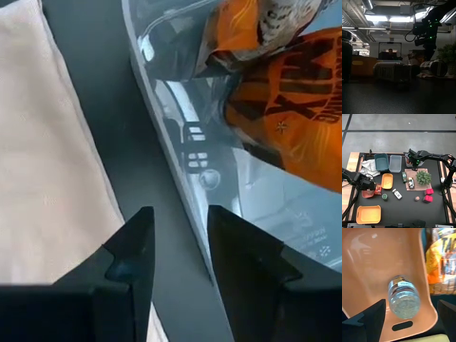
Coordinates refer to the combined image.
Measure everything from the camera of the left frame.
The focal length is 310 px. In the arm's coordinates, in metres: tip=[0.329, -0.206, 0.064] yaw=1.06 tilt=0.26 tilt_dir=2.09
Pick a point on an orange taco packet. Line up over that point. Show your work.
Orange taco packet: pixel (338, 95)
Where the gripper would land: (152, 188)
Error right in the image ≈ 0.053 m
Error up in the image ≈ 0.045 m
Image right, in the arm's axes = (cos(yaw), sin(yaw)) = (cos(1.06), sin(1.06)) = (0.489, 0.872)
Image up, in the arm's axes = (-sin(yaw), cos(yaw)) = (-0.872, 0.489)
Move = error right · image right + error up · image up = 0.053 · (0.489, 0.872) + 0.045 · (-0.872, 0.489) = (-0.013, 0.068) m
Goal = tip + move = (0.329, -0.206) + (-0.013, 0.068) = (0.316, -0.138) m
Distance to move = √((-0.013)² + 0.068²) = 0.069 m
Lined up already (within 0.02 m)? 0.069 ≥ 0.02, so no
